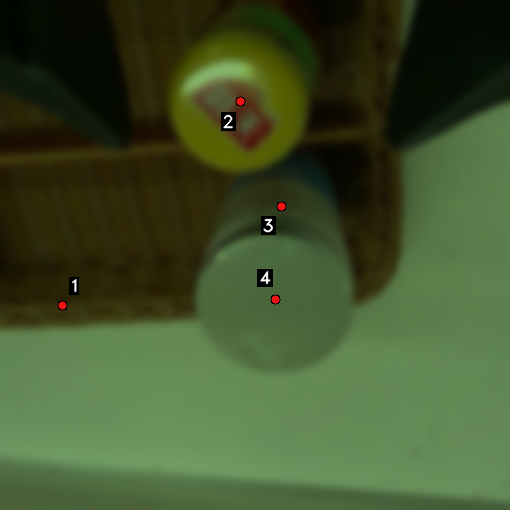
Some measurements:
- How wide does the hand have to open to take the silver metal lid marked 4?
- 5.6 centimeters
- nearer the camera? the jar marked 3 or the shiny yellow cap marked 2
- the shiny yellow cap
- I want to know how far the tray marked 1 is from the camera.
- 30.4 centimeters
